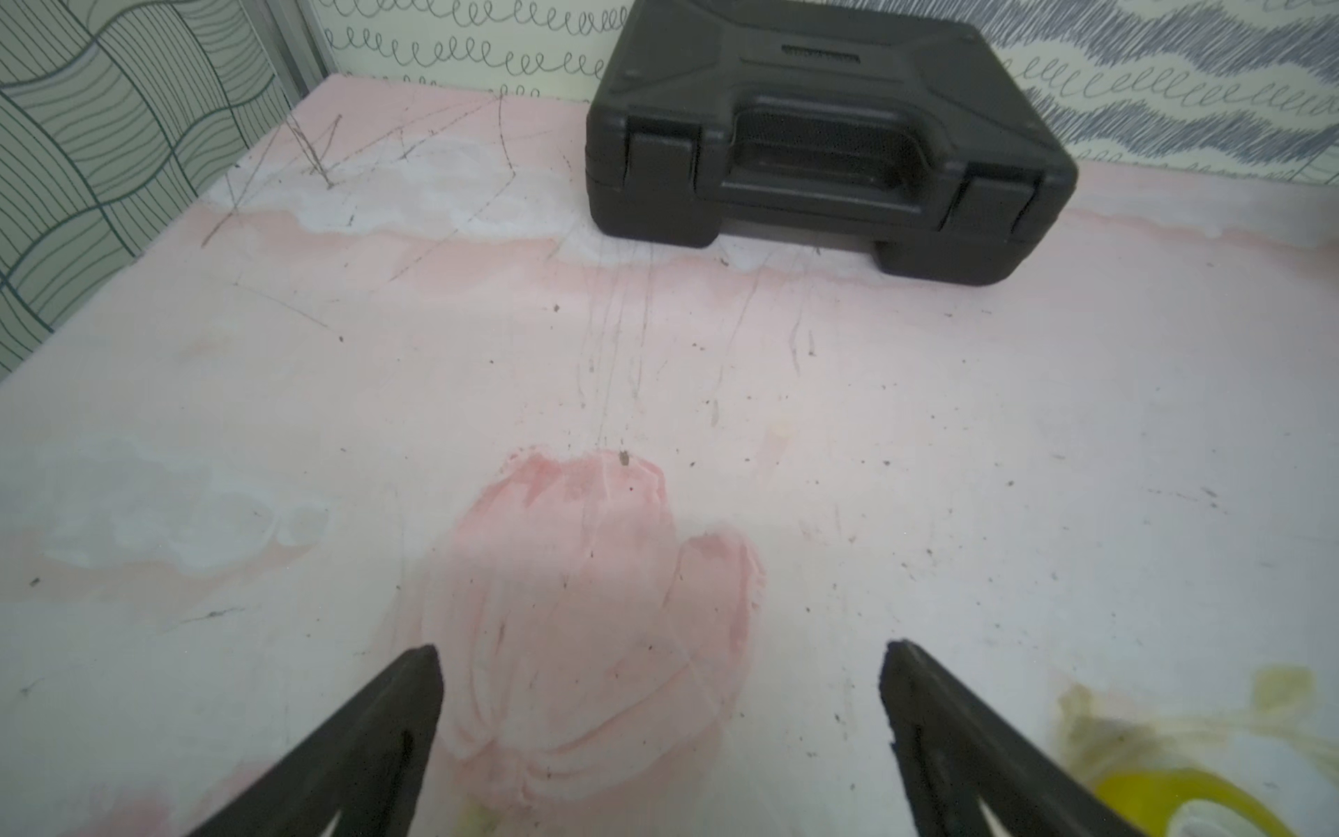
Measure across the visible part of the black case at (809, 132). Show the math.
Physical size ≈ 22.2 cm
Opposite edges: (592, 103), (1076, 168)
Apparent size = √((1076 - 592)² + (168 - 103)²) = 488 px
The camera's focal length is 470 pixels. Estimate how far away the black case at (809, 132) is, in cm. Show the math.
Depth = focal length · physical size / apparent size = 470 · 22.2 / 488 = 21.4 cm
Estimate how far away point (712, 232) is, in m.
0.251
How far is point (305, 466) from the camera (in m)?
0.178
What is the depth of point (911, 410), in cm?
21.0
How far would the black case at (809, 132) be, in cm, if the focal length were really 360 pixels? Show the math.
Depth = focal length · physical size / apparent size = 360 · 22.2 / 488 = 16.4 cm
